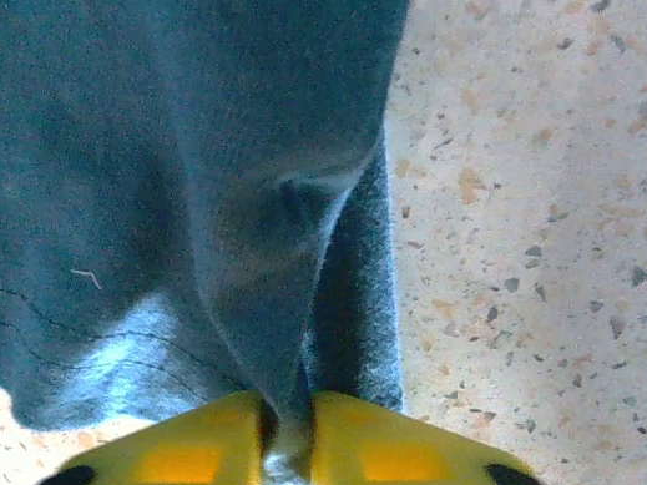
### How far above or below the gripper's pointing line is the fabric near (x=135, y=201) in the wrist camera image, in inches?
Up by 1.5 in.

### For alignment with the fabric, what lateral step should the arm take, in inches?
Left by 1.1 in.

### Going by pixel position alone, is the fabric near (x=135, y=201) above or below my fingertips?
Above.

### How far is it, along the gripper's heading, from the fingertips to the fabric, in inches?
0.5 in.

